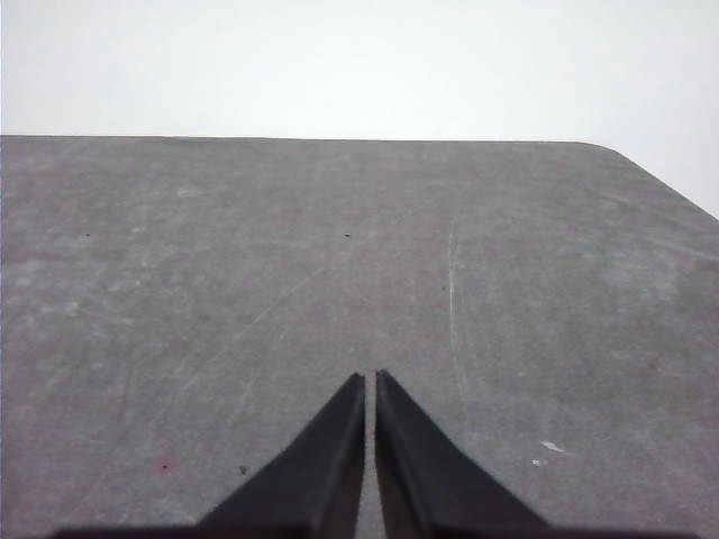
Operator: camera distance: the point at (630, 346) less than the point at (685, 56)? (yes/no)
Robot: Yes
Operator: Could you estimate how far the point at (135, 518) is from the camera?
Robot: The point at (135, 518) sits about 0.223 meters away.
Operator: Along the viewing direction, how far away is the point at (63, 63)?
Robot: 0.636 meters or so.
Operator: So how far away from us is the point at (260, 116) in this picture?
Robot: Estimated at 0.680 meters.
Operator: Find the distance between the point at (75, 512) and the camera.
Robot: Close to 0.223 meters.
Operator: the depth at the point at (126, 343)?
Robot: That's 0.322 meters.
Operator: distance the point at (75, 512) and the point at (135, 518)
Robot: Straight line: 0.027 meters.
